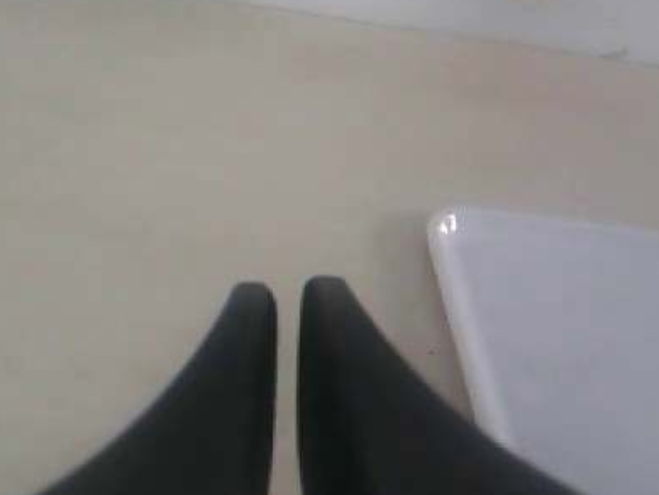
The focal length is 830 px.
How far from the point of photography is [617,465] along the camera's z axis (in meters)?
0.371

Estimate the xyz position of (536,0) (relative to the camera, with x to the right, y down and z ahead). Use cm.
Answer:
(17.3, -20.7, 69.2)

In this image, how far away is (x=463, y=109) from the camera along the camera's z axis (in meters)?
0.607

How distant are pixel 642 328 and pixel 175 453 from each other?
0.413m

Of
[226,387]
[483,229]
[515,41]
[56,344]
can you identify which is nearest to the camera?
[226,387]

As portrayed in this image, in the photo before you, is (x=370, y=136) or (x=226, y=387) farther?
(x=370, y=136)

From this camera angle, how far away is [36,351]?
0.352 m

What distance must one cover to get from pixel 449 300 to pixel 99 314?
0.170 meters

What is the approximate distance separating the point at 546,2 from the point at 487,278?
34.4 cm

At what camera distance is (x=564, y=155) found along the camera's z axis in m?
0.584

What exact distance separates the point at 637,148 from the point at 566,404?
28.9cm

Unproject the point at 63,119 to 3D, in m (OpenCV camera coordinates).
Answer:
(-0.158, -0.076, 0.485)

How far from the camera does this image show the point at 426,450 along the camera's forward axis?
0.077 m

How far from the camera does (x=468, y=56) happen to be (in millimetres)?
682

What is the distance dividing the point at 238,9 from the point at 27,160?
0.280m

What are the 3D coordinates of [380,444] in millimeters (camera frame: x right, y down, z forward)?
(4, 17, 77)

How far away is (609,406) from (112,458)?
0.362 m

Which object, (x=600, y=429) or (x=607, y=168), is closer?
(x=600, y=429)

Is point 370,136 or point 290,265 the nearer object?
point 290,265

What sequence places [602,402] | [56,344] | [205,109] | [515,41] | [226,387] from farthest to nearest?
[515,41] → [205,109] → [602,402] → [56,344] → [226,387]

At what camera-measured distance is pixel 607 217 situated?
20.84 inches

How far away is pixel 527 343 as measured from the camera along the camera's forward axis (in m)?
0.417

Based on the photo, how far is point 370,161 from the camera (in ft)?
1.705
